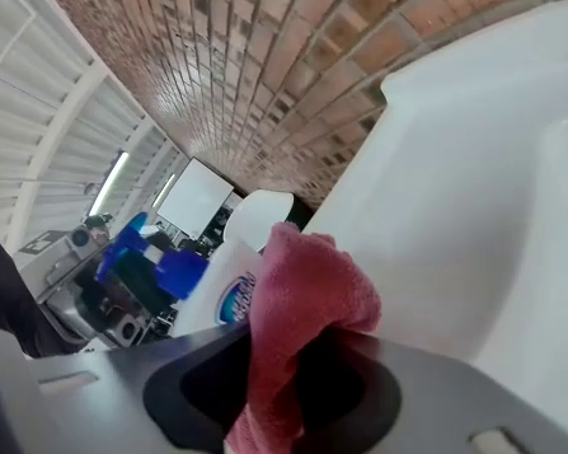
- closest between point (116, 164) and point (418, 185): Point (418, 185).
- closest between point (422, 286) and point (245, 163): Point (422, 286).
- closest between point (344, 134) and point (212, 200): Point (344, 134).
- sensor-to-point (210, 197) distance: 11 ft.
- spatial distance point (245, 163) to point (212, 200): 7 ft.
